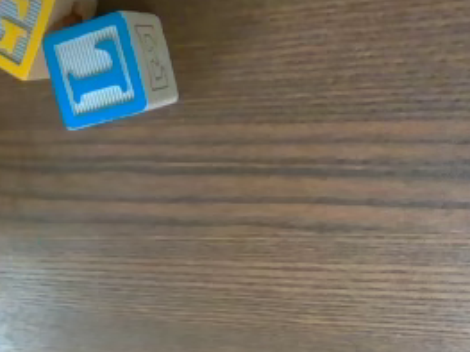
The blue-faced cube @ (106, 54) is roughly 39 millimetres across.
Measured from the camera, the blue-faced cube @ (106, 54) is 176 millimetres away.
